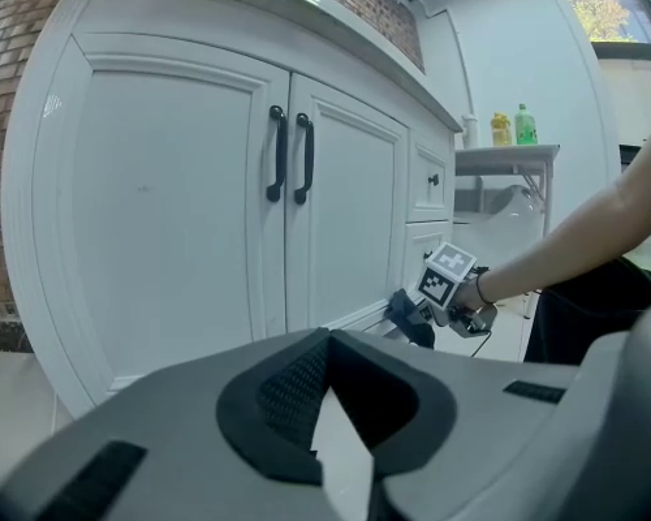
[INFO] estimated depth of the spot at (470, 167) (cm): 85.8
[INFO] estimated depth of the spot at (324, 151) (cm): 26.0
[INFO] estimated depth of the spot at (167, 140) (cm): 14.6
